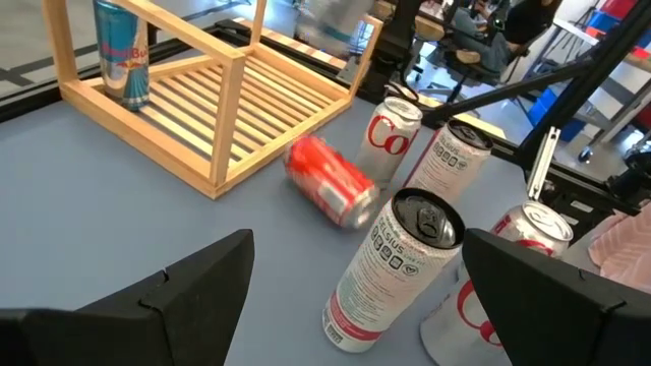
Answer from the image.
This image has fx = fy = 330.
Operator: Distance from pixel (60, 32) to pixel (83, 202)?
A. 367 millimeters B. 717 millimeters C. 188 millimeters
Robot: C. 188 millimeters
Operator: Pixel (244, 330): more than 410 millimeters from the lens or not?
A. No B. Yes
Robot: A. No
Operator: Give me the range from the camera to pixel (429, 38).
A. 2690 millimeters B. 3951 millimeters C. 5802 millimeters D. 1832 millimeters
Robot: D. 1832 millimeters
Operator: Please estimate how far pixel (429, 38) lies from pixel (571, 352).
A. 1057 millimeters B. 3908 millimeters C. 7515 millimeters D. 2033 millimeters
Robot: D. 2033 millimeters
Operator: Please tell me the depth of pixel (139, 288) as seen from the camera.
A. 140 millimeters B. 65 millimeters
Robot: B. 65 millimeters
